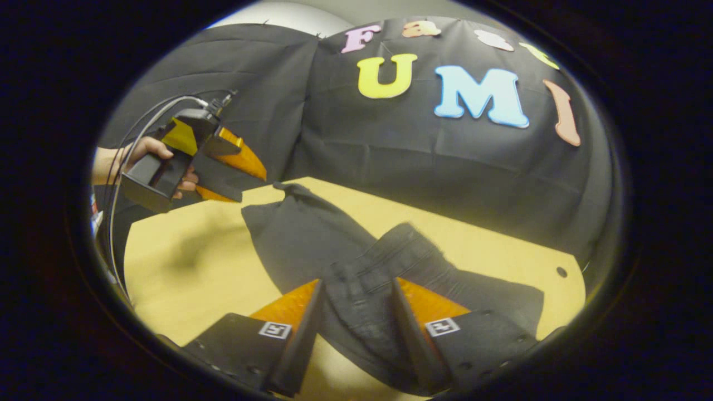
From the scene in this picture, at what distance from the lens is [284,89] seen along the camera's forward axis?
32.37 inches

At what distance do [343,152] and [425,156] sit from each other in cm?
42.2

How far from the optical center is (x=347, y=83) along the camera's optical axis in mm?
786

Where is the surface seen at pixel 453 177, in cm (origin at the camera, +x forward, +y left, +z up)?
(61.0, -36.6, 12.0)

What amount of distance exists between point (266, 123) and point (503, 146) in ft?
3.879

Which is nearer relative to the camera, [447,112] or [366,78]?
[447,112]

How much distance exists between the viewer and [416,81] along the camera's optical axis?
59.3cm

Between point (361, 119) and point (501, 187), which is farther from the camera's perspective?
point (361, 119)

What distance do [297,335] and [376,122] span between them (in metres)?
0.865

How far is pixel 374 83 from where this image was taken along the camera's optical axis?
711mm

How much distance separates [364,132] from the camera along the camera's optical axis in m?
0.795

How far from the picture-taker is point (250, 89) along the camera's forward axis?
65.6 cm

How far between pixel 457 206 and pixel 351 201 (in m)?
0.412

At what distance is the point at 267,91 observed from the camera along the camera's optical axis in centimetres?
74.0

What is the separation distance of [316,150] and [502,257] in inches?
40.49

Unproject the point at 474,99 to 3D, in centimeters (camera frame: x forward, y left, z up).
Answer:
(46.9, -45.5, 46.4)

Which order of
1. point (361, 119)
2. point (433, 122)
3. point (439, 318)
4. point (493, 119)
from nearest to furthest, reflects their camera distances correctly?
point (439, 318) < point (493, 119) < point (433, 122) < point (361, 119)

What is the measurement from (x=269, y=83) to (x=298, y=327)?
1199 millimetres

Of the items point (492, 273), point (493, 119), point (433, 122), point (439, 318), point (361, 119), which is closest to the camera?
point (439, 318)

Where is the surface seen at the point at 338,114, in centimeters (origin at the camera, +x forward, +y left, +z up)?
(85.6, 10.5, 55.9)

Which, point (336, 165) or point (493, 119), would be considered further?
point (336, 165)

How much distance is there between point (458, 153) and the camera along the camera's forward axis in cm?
57.7

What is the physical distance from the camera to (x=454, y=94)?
0.514 m
